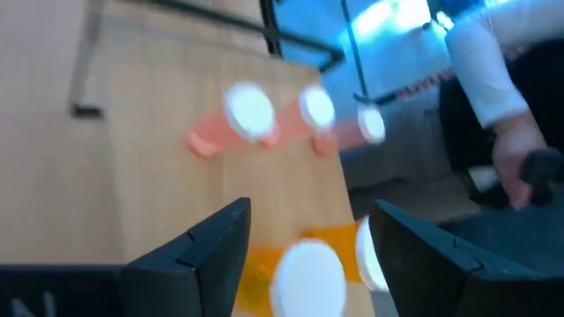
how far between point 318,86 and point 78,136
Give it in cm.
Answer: Approx. 26.5 centimetres.
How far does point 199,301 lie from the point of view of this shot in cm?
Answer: Approx. 6.0 centimetres.
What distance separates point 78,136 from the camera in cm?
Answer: Approx. 29.7 centimetres.
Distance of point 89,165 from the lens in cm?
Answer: Approx. 29.6 centimetres.
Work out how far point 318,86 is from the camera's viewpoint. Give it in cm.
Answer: Approx. 33.1 centimetres.
